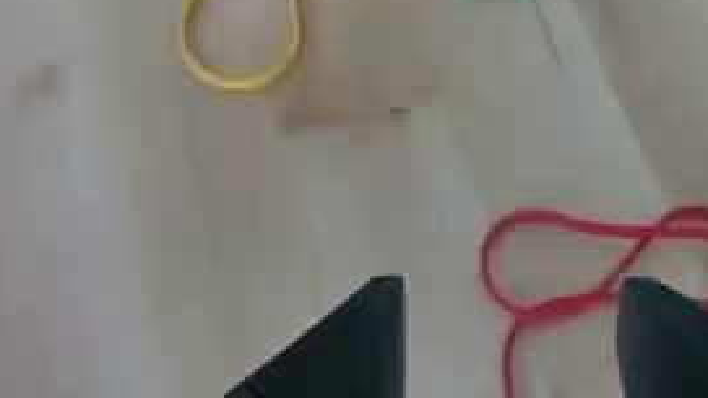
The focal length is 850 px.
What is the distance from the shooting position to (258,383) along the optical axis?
0.252 feet

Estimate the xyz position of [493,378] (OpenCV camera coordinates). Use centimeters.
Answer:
(3.2, 4.1, 19.3)

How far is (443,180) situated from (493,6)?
0.186 ft

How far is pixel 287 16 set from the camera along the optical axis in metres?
0.233

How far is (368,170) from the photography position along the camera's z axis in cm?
21.4

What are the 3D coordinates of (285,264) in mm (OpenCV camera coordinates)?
(-16, 15, 205)

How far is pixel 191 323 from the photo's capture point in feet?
0.652

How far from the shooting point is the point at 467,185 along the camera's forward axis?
0.696 feet

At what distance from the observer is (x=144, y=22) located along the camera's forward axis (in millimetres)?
232

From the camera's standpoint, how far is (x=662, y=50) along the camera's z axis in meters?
0.228

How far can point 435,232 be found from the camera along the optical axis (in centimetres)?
20.7

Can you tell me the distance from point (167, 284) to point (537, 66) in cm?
11.1

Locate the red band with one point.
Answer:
(612, 323)

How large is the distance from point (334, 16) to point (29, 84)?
0.081 meters

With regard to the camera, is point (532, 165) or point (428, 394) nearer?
point (428, 394)

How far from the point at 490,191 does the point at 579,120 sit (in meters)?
0.032

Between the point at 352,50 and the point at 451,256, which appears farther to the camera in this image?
the point at 352,50

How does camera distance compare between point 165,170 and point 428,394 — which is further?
point 165,170
